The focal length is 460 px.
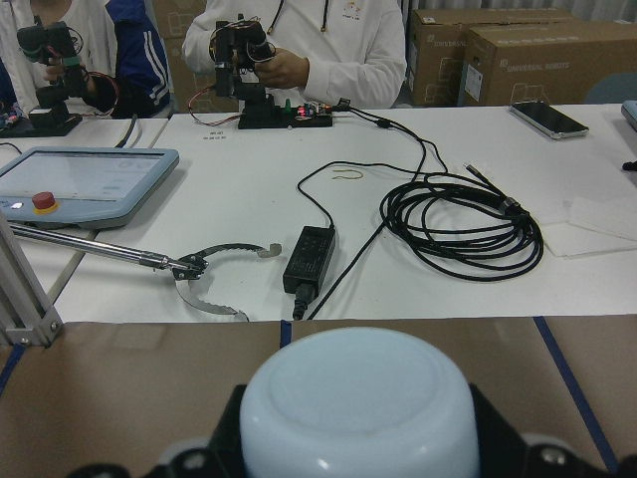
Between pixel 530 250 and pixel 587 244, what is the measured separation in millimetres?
84

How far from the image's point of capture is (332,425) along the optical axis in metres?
0.10

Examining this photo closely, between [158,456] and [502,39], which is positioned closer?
[158,456]

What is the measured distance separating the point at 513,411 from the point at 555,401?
0.123 ft

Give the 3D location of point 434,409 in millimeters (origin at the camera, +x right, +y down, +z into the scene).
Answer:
(26, 40, 107)

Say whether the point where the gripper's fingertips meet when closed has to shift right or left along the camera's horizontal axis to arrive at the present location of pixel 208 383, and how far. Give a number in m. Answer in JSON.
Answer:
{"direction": "left", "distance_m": 0.106}

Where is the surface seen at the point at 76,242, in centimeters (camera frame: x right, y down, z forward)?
(-32.0, 0.5, 60.6)

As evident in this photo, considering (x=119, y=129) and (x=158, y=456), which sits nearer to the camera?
(x=158, y=456)

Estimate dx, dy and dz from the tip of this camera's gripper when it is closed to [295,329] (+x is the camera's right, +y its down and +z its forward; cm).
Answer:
(-3.6, 2.7, 27.2)

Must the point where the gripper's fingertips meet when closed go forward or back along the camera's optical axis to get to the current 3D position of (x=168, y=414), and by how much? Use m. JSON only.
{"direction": "forward", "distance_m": 0.208}

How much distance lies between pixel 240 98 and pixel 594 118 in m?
0.73

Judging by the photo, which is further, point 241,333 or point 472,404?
point 241,333

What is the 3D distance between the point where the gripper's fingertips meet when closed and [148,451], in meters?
0.25

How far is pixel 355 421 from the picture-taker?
0.343ft

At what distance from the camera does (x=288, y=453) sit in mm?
101

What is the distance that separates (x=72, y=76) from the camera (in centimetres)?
93.9

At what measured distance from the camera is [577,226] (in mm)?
669

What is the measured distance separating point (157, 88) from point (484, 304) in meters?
1.10

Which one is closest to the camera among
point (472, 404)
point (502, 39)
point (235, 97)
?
point (472, 404)

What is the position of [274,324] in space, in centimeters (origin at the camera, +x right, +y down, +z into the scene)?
(-4.4, 8.0, 43.8)

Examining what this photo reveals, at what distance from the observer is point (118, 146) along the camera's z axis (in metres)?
0.89

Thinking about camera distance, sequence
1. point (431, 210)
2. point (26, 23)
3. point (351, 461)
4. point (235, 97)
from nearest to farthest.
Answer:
point (351, 461) < point (431, 210) < point (235, 97) < point (26, 23)

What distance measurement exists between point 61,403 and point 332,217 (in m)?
0.43

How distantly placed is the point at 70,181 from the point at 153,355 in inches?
18.21

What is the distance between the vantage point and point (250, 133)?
3.097 feet

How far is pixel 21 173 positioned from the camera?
0.78 meters

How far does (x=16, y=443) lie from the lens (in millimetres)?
351
